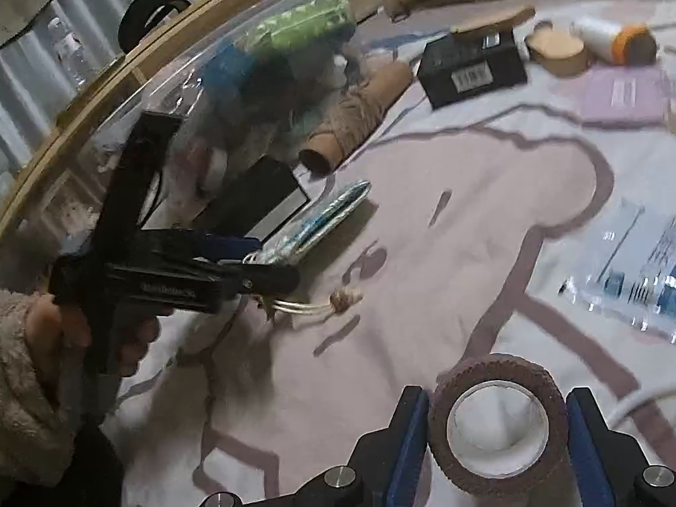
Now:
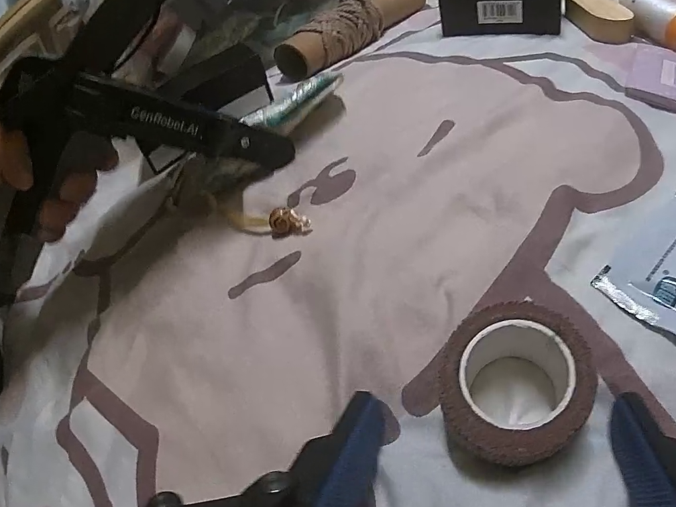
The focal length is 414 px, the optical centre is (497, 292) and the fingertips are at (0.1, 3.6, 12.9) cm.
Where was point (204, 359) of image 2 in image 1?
[302, 399]
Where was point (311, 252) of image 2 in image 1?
[366, 312]
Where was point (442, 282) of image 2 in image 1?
[456, 313]
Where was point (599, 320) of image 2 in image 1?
[566, 314]
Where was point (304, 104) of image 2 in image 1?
[333, 216]
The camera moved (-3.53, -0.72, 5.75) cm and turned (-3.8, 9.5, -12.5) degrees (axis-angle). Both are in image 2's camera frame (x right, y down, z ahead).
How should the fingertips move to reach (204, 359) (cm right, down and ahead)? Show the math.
In image 1: (302, 399)
Lens distortion: too large to triangulate
Depth by eye ~ 12.6 cm
Right of the camera ~ -11.0 cm
Down from the camera ~ 2.5 cm
Offset = (right, down, depth) - fingertips = (-11.0, 2.5, 12.6) - (0.1, 3.6, 12.9) = (-11.1, -1.1, -0.3) cm
Between the fingers? no
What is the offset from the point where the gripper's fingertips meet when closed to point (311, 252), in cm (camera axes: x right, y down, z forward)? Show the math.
In image 1: (366, 312)
Lens distortion: too large to triangulate
Depth by eye ~ 15.4 cm
Right of the camera ~ -7.5 cm
Down from the camera ~ -1.6 cm
Offset = (right, down, depth) - fingertips = (-7.5, -1.6, 15.4) - (0.1, 3.6, 12.9) = (-7.6, -5.2, 2.5) cm
Between the fingers? no
